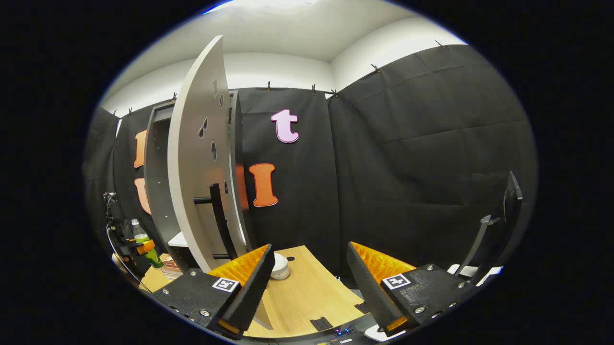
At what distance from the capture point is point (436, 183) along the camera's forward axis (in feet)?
0.764

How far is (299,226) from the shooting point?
499mm

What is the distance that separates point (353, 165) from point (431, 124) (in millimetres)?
302

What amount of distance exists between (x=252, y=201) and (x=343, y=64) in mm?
1025

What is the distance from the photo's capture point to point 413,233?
0.287 meters

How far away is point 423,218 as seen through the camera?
26.5 centimetres

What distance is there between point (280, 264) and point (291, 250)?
0.495ft

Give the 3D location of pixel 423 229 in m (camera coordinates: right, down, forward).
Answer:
(0.271, 0.141, 0.261)

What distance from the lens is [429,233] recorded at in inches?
9.69

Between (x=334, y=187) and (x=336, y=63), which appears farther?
(x=336, y=63)

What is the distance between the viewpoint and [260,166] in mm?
448

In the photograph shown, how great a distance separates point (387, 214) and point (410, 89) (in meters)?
0.378

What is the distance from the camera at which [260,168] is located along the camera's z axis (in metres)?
0.448

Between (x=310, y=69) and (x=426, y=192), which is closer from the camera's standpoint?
(x=426, y=192)

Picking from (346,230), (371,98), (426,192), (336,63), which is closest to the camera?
(426,192)

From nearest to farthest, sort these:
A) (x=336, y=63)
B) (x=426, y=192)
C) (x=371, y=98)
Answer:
(x=426, y=192)
(x=371, y=98)
(x=336, y=63)

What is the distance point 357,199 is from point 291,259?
30.3 cm

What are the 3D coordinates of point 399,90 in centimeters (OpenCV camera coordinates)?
(22.9, -24.2, 27.2)

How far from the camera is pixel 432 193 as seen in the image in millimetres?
245

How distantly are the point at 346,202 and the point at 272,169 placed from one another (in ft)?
0.953

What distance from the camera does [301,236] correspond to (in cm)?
50.1

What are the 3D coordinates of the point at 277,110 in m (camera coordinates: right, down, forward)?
(-0.105, -0.255, 0.468)

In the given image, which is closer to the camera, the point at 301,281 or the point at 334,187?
the point at 301,281
